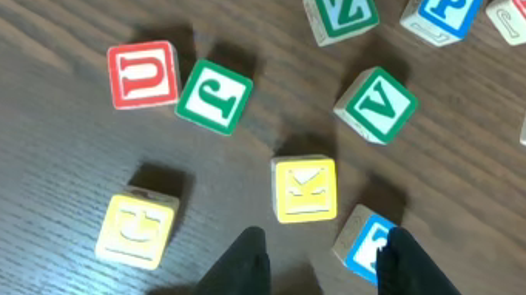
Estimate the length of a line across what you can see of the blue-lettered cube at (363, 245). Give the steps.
Actual size ≈ 3.2 cm
Edges: (350, 271), (380, 215)
Apparent size = √((380 - 350)² + (271 - 215)²) = 64 px
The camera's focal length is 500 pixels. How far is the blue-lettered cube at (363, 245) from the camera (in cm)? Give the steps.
Distance = focal length · actual size / apparent size = 500 · 3.2 / 64 = 25.0 cm
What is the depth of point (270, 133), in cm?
28.2
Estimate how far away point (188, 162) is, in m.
0.273
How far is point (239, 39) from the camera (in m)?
0.283
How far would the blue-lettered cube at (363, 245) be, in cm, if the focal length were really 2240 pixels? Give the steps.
Distance = focal length · actual size / apparent size = 2240 · 3.2 / 64 = 112.0 cm
